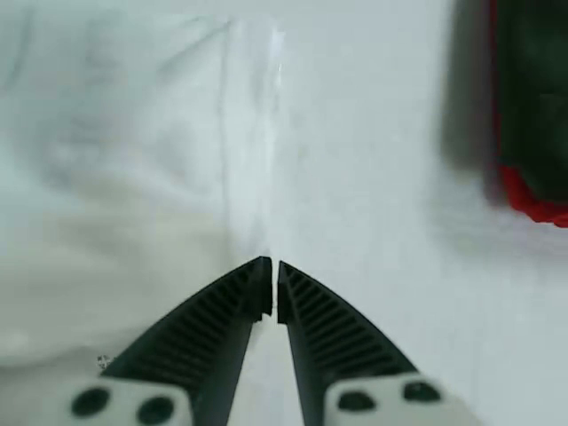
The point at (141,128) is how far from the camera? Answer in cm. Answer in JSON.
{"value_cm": 18.1}

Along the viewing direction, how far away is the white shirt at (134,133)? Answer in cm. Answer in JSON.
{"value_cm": 18.0}

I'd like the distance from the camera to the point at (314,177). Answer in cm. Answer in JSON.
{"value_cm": 18.0}

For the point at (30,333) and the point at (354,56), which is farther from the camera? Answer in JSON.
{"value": "point at (354,56)"}

